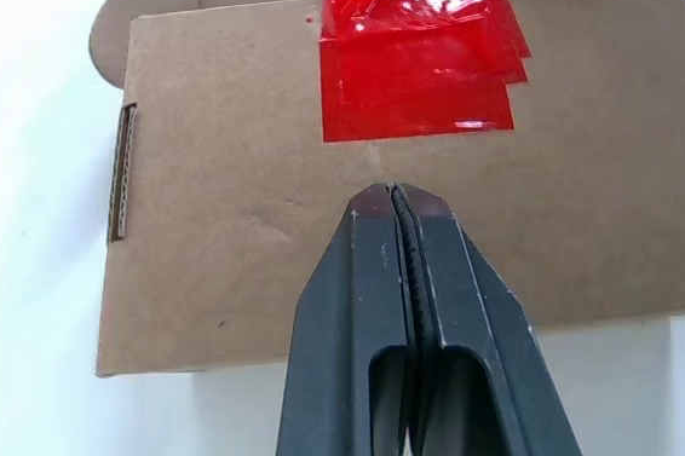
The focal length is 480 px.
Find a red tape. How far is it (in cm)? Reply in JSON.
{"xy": [414, 57], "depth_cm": 12.0}
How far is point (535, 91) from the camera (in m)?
0.116
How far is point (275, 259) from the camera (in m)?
0.102
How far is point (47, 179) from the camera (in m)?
0.157
